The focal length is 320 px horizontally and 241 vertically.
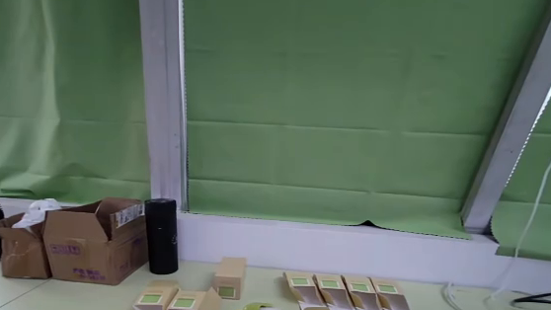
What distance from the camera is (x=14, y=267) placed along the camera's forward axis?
1.873 feet

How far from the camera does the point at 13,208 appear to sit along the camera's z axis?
75.6cm

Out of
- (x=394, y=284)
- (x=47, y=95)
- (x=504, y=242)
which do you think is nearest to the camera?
(x=394, y=284)

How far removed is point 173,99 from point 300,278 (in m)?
0.59

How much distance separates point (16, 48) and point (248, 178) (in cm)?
65.7

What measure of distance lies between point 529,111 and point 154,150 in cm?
79.9

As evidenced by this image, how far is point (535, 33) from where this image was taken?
75.1cm

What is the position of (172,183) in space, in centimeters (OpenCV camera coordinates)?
(-26.1, 9.5, 78.6)

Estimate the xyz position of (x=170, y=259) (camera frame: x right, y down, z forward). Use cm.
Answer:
(-23.9, 30.7, 64.5)

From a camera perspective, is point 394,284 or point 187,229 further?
point 187,229

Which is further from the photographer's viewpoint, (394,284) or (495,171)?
(495,171)

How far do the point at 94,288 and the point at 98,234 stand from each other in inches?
6.36

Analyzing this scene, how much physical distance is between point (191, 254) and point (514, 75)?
85.7 cm

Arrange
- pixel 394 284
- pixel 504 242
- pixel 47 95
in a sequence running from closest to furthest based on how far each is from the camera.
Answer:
pixel 394 284 → pixel 504 242 → pixel 47 95

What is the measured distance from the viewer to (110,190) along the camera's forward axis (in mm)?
822

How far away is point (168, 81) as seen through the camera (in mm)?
759

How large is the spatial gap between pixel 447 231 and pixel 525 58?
0.48 metres

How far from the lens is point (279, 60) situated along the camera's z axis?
787 mm

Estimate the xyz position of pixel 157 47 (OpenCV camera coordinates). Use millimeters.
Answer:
(-250, -281, 748)

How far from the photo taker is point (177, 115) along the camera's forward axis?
2.535ft

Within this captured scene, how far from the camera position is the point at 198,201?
0.83 m

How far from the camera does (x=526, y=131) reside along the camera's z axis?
2.446 feet
